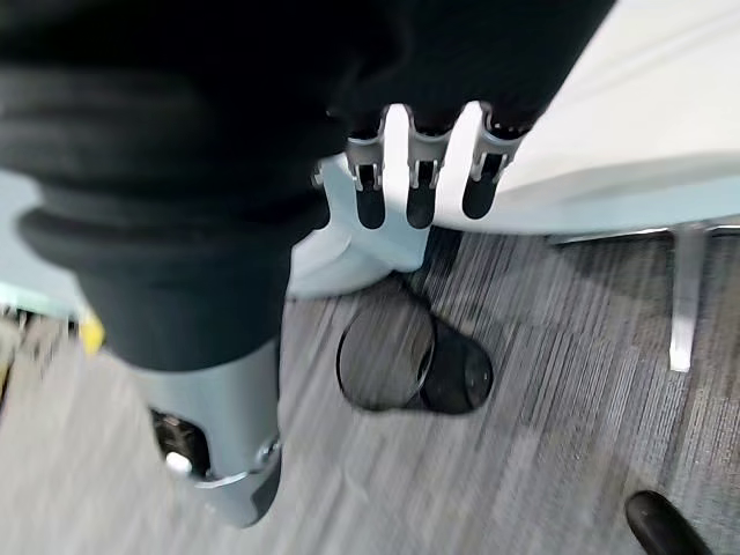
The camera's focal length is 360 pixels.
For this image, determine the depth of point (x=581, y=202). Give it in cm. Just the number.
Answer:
16.6
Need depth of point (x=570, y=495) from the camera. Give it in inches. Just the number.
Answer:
22.7
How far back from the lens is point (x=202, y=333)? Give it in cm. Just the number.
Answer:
6.0
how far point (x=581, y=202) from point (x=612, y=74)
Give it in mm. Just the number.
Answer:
63
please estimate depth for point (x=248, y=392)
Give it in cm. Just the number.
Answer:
7.3
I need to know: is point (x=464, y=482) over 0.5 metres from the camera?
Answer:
Yes.
